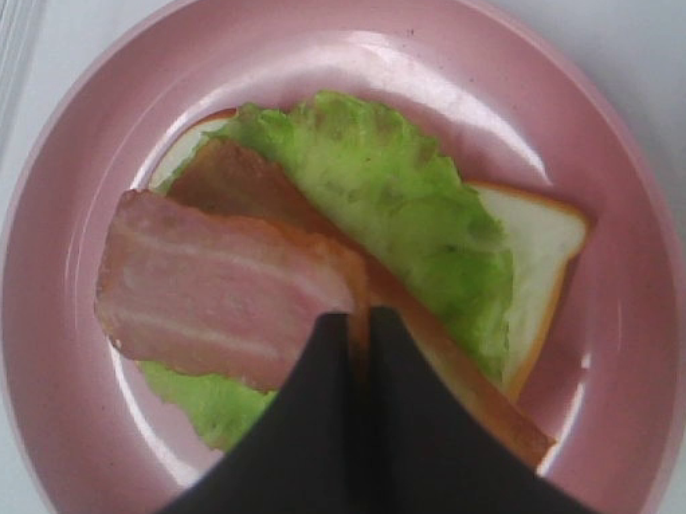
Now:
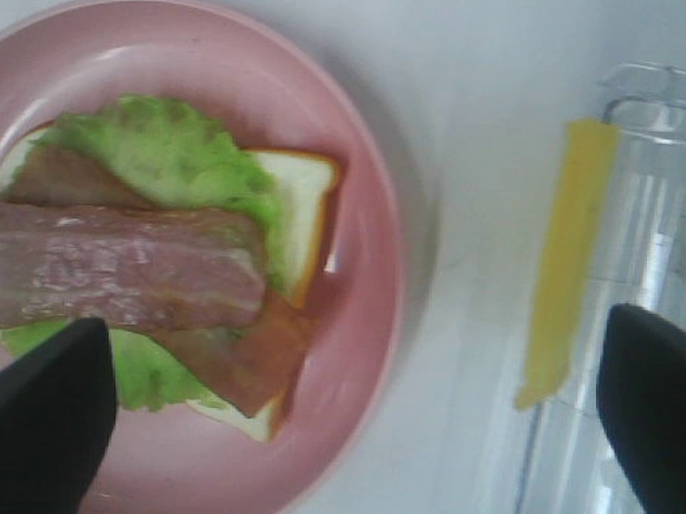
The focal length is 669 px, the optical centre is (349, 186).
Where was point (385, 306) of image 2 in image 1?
[637, 429]
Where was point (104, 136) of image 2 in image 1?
[292, 139]
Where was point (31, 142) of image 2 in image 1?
[205, 134]
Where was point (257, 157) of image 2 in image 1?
[484, 196]
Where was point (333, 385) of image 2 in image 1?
hidden
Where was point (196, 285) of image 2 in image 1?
hidden
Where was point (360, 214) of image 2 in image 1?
[608, 290]
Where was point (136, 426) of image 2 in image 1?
hidden
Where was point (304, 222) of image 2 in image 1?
[536, 292]
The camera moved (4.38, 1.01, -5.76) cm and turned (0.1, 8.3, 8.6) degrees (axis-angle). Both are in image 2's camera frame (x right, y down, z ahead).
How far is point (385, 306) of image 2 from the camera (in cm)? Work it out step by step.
Same point in image 1: (637, 429)
Lens distortion: small
Without the rotation = (637, 429) rotated by (-0.1, -8.3, -8.6) degrees = (559, 381)
Parallax in x = 559 − 385 = 174 px
Pixels from centre = 559 − 349 = 210 px
Depth = (focal length × move right − pixels from centre × move ahead) ÷ parallax = (669 × 4.38 − 210 × (-5.76)) ÷ 174 = (2930.22 − (-1209.6)) ÷ 174 = 4139.82 ÷ 174 = 23.8 cm
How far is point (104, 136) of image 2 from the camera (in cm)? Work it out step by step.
Same point in image 1: (292, 139)
Lens distortion: small
Without the rotation = (292, 139) rotated by (-0.1, -8.3, -8.6) degrees = (186, 156)
Parallax in x = 186 − 104 = 82 px
Pixels from centre = 186 − 349 = -163 px
Depth = (focal length × move right − pixels from centre × move ahead) ÷ parallax = (669 × 4.38 − (-163) × (-5.76)) ÷ 82 = (2930.22 − 938.88) ÷ 82 = 1991.34 ÷ 82 = 24.3 cm
